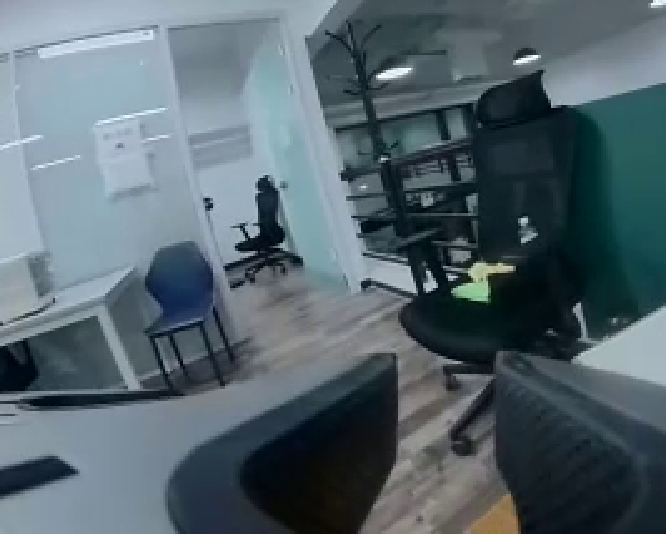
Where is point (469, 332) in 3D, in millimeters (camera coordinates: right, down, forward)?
(371, 194, 1035)

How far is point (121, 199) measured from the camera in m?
2.451

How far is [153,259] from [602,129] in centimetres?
254.9

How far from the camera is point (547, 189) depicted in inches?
42.39

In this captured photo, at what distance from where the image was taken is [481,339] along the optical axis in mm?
979

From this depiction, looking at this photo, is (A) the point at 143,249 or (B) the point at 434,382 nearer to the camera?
(B) the point at 434,382

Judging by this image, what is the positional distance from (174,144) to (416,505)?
96.96 inches

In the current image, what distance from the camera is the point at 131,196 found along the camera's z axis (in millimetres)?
2474

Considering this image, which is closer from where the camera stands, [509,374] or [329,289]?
[509,374]

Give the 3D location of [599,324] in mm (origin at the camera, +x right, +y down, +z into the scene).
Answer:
(959, 263, 1207)

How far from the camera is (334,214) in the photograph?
2987 mm

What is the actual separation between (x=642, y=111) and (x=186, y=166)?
261.7cm

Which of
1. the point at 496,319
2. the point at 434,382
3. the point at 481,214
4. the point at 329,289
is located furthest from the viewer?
the point at 329,289

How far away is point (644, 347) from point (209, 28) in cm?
314.5

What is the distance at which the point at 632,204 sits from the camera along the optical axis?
0.920 meters

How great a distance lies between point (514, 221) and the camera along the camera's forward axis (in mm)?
1204

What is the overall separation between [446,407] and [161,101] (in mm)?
2506

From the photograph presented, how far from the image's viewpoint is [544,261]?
2.918 feet

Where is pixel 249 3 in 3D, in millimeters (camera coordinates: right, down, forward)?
(-731, -1886, 2456)

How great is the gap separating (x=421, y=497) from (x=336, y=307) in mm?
1945

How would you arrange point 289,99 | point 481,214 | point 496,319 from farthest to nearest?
1. point 289,99
2. point 481,214
3. point 496,319

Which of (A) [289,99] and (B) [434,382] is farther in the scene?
(A) [289,99]

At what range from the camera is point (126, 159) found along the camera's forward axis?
2.425 metres
